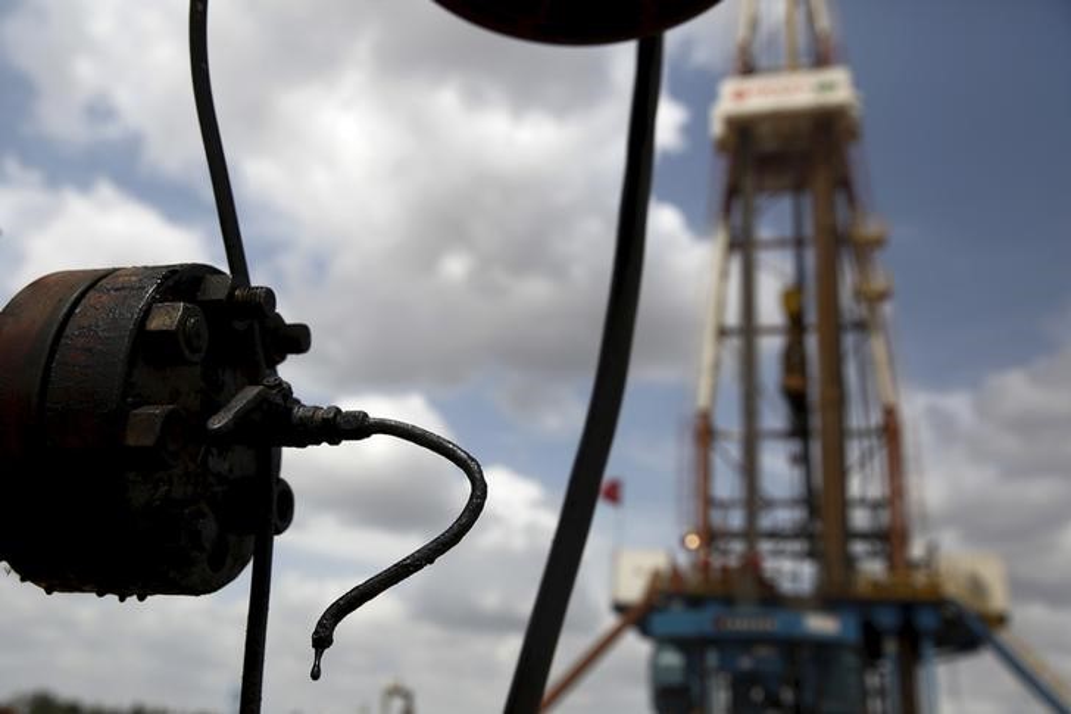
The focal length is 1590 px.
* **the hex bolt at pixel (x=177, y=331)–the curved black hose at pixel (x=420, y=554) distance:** 0.9 feet
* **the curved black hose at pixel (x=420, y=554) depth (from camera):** 4.5 feet
